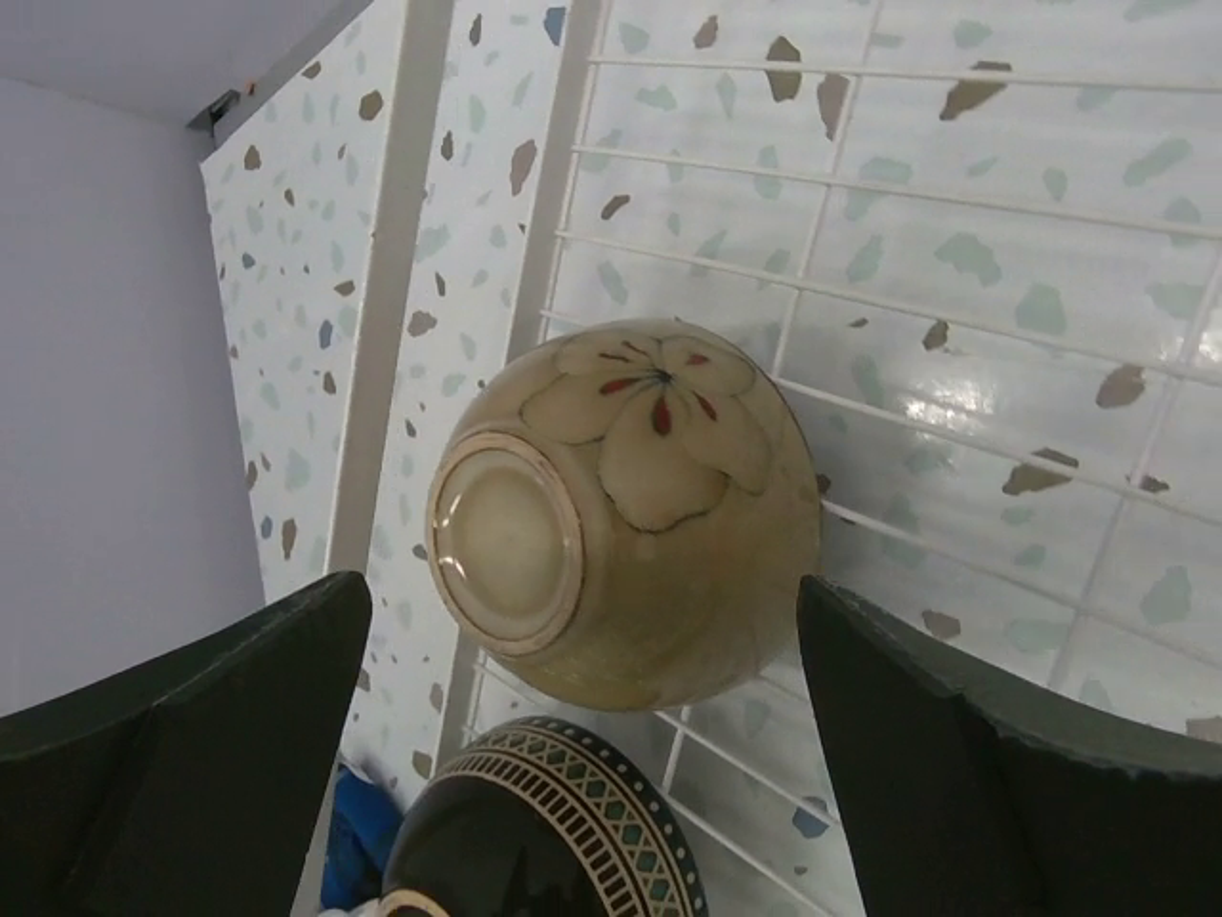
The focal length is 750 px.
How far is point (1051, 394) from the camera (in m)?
0.198
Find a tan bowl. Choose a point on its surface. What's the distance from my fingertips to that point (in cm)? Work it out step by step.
Where the fingertips would meet: pixel (581, 588), depth ≈ 14.8 cm
Tan bowl: pixel (625, 495), depth ≈ 16.2 cm
Forward = object depth − fingertip depth = 16.2 − 14.8 = 1.4 cm
Right of the fingertips ≈ 0.9 cm
Down from the fingertips ≈ -1.8 cm
Distance = √(forward² + right² + down²) = √(1.4² + 0.9² + (-1.8)²) = 2.5 cm
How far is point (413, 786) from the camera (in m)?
0.377
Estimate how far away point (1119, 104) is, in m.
0.185
